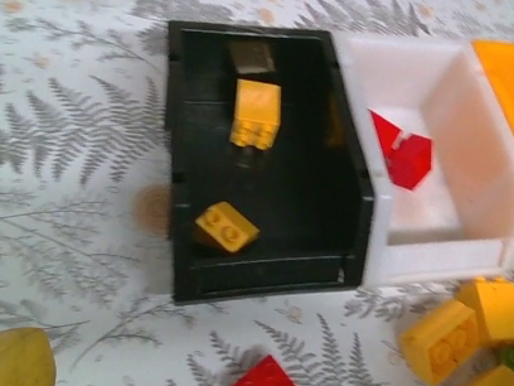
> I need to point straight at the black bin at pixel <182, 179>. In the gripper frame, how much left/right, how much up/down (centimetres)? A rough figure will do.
Shift 6 centimetres left and 5 centimetres down.
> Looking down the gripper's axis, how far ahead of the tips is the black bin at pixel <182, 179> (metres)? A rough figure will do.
About 0.17 metres along the axis.
